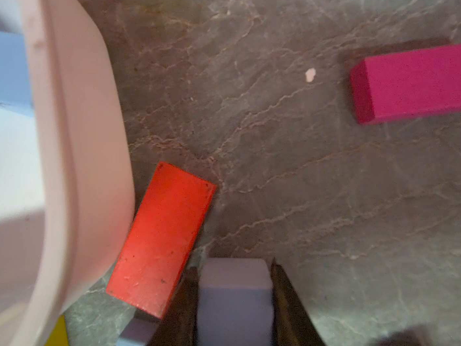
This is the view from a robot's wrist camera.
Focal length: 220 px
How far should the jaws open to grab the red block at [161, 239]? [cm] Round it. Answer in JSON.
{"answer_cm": 3}
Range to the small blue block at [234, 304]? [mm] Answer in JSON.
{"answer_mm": 77}
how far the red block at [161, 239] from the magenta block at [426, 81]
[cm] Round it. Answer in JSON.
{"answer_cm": 14}
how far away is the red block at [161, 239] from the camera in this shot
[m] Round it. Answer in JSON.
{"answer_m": 0.10}
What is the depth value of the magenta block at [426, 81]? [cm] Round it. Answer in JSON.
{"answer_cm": 10}
